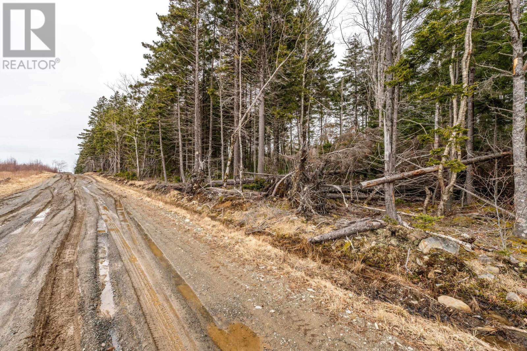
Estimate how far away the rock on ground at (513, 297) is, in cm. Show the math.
Opposite edges: (505, 297), (523, 300)
Real size ≈ 27.9 cm
Apparent size = √((523 - 505)² + (300 - 297)²) = 18 px
Focal length ≈ 190 px
Distance from the camera = focal length × real size / apparent size = 190 × 27.9 / 18 = 294.5 cm
